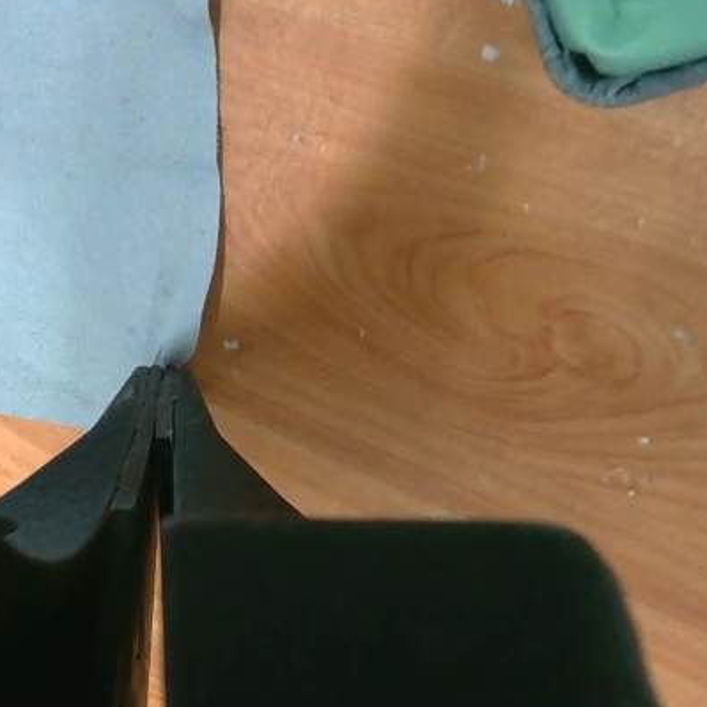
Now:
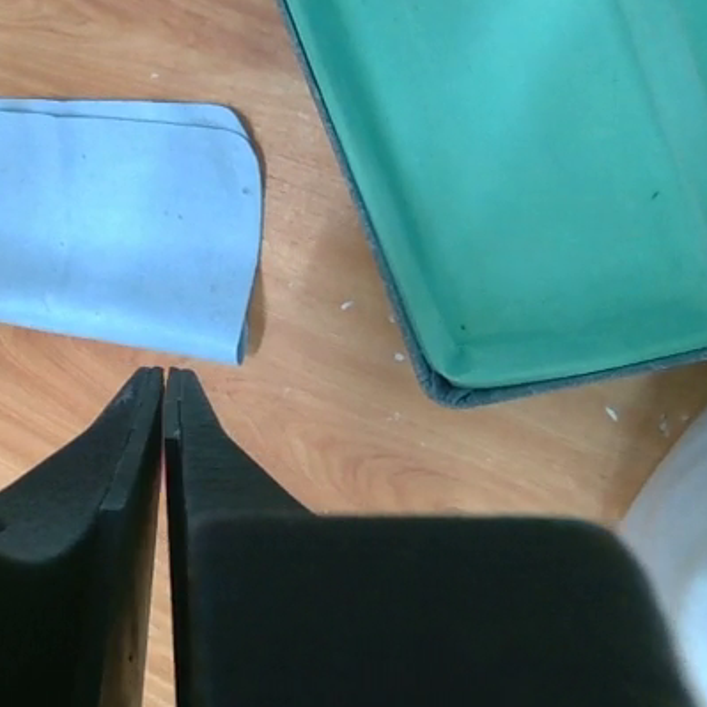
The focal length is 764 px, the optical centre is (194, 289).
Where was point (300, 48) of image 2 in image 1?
out of view
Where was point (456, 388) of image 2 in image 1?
[608, 77]
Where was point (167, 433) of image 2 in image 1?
on the gripper
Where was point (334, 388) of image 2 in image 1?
[374, 126]
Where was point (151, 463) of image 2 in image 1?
on the gripper
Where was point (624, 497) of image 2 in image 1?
out of view
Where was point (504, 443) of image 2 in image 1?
[673, 191]
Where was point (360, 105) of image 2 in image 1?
out of view
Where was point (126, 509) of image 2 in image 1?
on the gripper
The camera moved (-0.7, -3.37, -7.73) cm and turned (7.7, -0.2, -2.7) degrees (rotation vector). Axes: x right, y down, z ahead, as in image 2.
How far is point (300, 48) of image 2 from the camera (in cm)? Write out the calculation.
In image 1: out of view, so can't triangulate
Depth ~ 16.3 cm
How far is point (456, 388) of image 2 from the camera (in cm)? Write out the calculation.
In image 1: (608, 77)
Lens distortion: small
Corrected for the turn = (608, 77) rotated by (-7.7, 0.2, 2.7) degrees = (608, 203)
Parallax in y = 203 - 388 = -185 px
Pixels from centre = 203 - 289 = -86 px
Depth = (focal length * move down - pixels from centre * move ahead) / parallax = (764 * (-3.37) - (-86) * (-7.73)) / (-185) = (-2574.68 - 664.78) / (-185) = -3239.46 / (-185) = 17.5 cm
